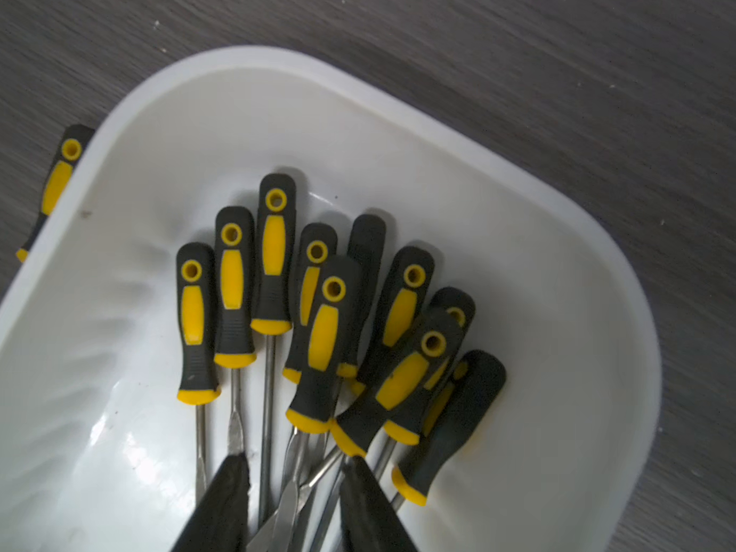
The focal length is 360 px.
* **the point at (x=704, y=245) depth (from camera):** 185 mm
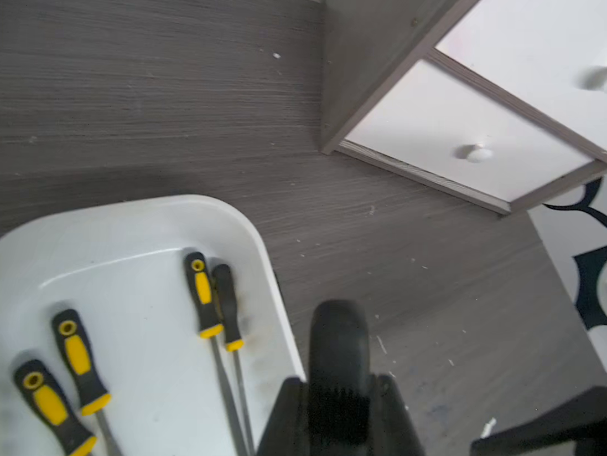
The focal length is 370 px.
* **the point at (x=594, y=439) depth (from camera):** 184 mm
